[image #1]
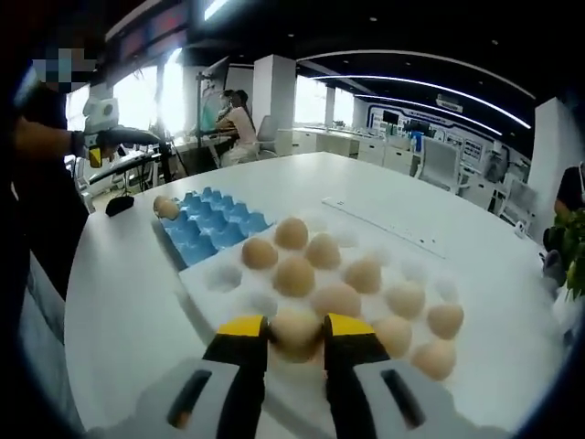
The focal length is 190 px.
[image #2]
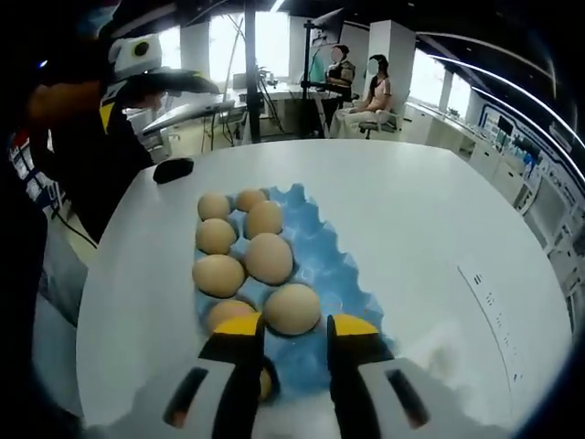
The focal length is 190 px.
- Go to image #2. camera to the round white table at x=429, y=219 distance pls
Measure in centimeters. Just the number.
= 26.9
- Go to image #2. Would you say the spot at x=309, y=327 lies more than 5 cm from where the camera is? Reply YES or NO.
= YES
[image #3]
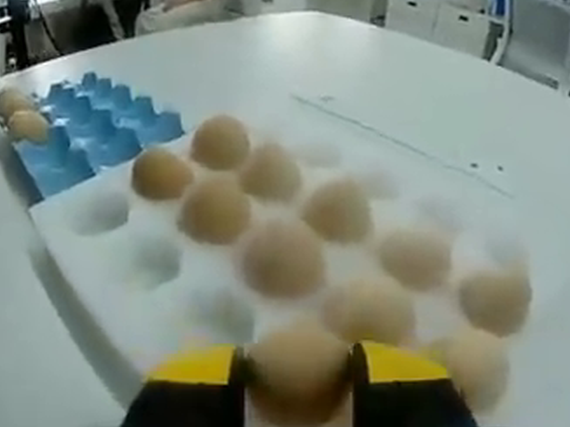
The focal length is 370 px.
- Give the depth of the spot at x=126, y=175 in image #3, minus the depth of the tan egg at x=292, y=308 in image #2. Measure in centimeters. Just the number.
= 11.2
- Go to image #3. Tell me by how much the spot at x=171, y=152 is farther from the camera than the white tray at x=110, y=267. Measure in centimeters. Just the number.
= 6.1
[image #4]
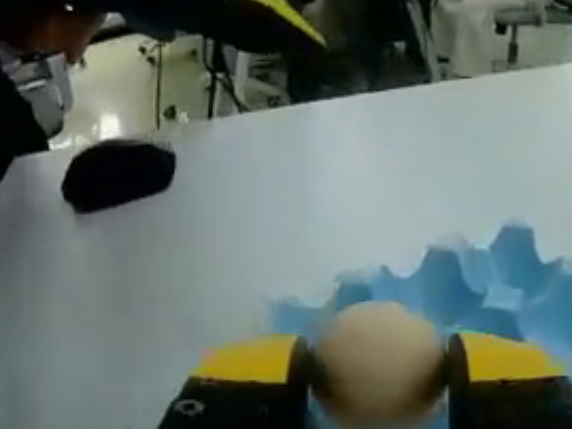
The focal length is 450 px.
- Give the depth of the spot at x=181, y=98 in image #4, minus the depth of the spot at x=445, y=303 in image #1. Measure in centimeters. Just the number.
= 212.9
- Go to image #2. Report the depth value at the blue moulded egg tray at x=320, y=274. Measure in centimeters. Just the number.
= 17.0
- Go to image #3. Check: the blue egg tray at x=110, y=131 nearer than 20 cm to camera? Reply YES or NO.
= NO
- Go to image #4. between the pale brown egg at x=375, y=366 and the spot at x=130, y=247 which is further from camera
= spot at x=130, y=247
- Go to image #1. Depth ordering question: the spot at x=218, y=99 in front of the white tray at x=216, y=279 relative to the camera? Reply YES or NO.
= NO
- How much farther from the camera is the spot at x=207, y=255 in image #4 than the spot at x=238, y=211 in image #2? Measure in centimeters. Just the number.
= 6.4
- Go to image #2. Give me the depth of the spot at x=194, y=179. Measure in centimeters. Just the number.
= 33.4
